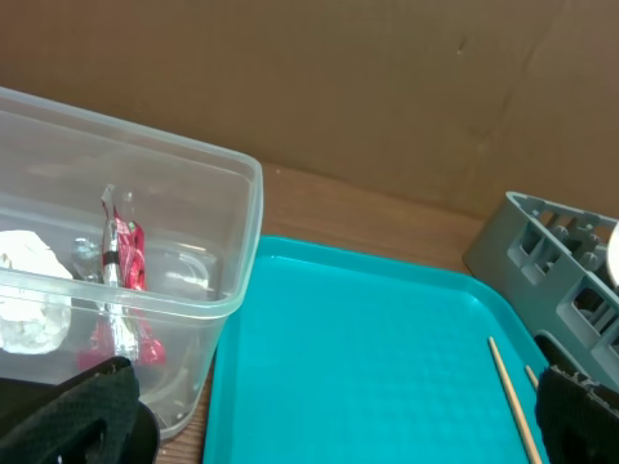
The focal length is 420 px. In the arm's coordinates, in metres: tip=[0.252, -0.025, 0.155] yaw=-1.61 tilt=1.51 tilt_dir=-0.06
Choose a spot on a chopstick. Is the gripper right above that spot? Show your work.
Chopstick: pixel (516, 410)
Where the gripper would land: below the picture
Offset right in the picture ≈ 0.211 m
Offset up in the picture ≈ 0.157 m
Picture right, in the arm's axes = (cos(yaw), sin(yaw)) = (cos(-1.61), sin(-1.61)) = (-0.039, -0.999)
Picture up, in the arm's axes = (-sin(yaw), cos(yaw)) = (0.999, -0.039)
Move = offset right × picture right + offset up × picture up = 0.211 × (-0.039, -0.999) + 0.157 × (0.999, -0.039) = (0.149, -0.217) m
Goal = tip + move = (0.252, -0.025) + (0.149, -0.217) = (0.401, -0.242) m
Distance to move = √(0.149² + (-0.217)²) = 0.263 m
Lined up (within 0.02 m)? 0.263 ≥ 0.02, so no
